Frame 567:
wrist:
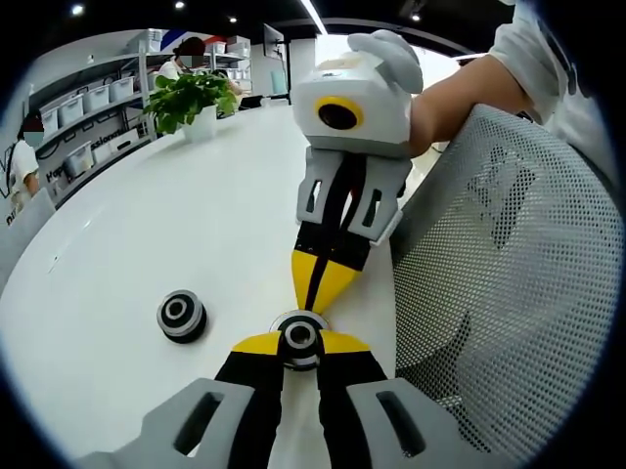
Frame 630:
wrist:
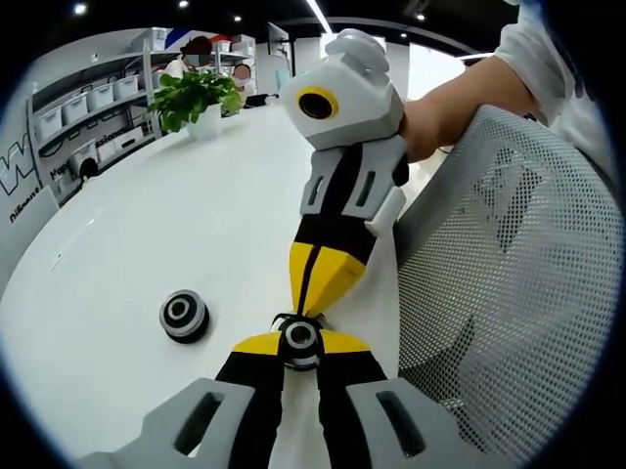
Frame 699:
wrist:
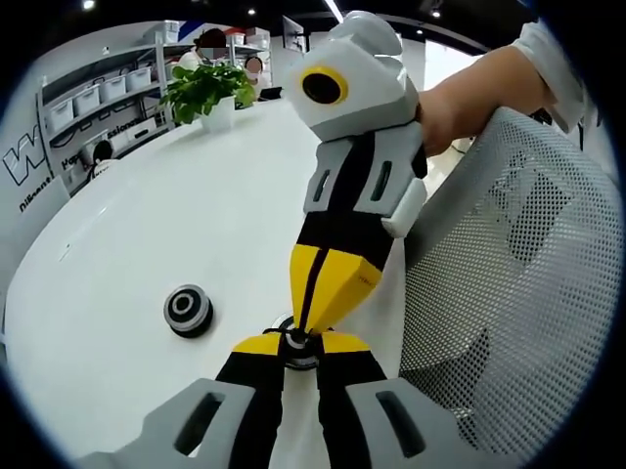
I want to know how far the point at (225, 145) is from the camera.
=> 19.1 inches
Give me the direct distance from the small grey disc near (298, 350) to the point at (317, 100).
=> 6.1 inches
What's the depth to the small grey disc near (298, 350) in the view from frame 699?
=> 4.7 inches
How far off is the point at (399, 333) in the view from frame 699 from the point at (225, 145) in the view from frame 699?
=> 22.0 inches
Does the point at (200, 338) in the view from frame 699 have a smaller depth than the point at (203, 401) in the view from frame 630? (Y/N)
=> N
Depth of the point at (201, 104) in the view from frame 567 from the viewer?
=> 21.0 inches
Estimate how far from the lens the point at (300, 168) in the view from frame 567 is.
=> 14.4 inches
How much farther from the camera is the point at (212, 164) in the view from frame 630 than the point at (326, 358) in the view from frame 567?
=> 13.1 inches
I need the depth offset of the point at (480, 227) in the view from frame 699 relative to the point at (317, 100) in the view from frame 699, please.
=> 1.4 inches
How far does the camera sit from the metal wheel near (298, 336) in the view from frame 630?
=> 4.7 inches
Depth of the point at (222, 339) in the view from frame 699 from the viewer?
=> 5.3 inches
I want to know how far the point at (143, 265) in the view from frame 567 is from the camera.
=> 7.3 inches
